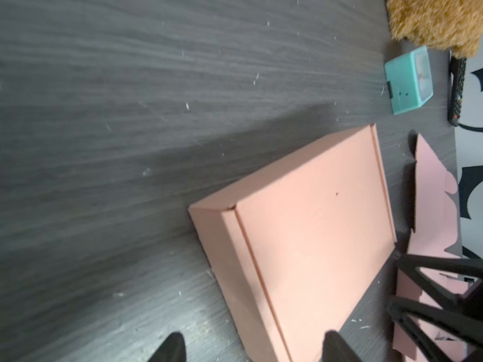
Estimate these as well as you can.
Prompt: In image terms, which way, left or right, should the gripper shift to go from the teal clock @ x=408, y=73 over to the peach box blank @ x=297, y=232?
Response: Left.

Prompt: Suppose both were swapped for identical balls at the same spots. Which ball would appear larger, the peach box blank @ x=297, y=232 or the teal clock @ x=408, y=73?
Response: The peach box blank.

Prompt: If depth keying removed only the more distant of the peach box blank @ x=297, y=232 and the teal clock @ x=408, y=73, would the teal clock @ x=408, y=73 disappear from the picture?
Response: Yes.

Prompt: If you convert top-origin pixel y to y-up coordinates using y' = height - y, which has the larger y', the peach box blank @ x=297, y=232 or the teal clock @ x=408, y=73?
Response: The teal clock.

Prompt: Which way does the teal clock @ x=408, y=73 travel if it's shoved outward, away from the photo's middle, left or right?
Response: Right.

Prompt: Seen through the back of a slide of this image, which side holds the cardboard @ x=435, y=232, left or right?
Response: Left.

